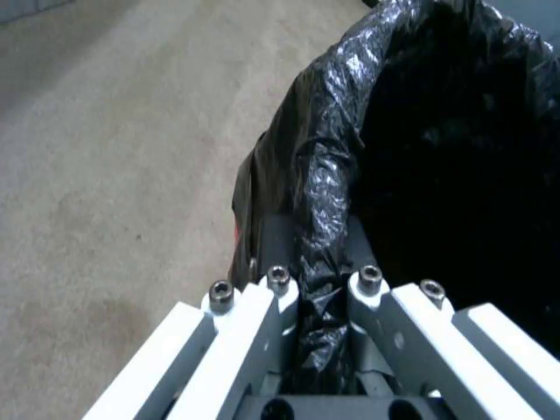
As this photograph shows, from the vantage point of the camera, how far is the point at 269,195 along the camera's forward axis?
0.136 m

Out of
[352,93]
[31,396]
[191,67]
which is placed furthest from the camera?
[191,67]

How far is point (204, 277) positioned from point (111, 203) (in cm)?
17.5

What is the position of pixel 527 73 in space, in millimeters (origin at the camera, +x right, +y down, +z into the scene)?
(131, -55, 152)

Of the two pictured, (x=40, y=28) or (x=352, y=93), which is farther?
(x=40, y=28)

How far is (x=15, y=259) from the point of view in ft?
1.202

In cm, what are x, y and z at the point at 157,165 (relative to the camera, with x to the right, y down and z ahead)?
(-23.0, -6.2, 52.7)

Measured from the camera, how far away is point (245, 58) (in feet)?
2.711

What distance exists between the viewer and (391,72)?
0.155 meters

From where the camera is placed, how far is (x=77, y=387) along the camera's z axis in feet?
1.102

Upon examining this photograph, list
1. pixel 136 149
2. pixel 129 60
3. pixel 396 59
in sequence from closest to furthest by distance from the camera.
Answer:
pixel 396 59, pixel 136 149, pixel 129 60

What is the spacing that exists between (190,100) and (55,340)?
0.435 metres

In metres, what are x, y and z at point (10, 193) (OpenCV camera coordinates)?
(-0.383, -0.017, 0.399)

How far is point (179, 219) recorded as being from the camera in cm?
49.6

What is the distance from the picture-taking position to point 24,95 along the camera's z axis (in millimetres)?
477

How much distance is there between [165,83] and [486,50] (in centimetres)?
63.0

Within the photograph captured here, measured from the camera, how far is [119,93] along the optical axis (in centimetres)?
56.9

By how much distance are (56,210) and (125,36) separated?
15.26 inches

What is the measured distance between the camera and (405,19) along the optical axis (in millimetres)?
134

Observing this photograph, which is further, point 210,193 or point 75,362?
point 210,193

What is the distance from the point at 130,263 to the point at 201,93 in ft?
1.198

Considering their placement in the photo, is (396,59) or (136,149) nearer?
(396,59)

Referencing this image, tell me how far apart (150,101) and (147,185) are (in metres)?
0.170
